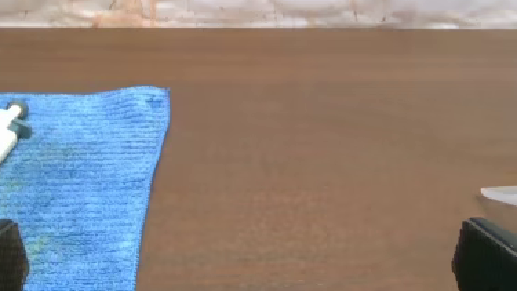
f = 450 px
Query: Looking at the image, how far left or right of the fingertips is the cloth at x=68, y=185, in cm?
Result: 14.0 cm to the left
Query: How far forward, along the gripper's axis, is the cloth at x=68, y=185 from the tips of the jaws, in cm?
Result: approx. 19.9 cm
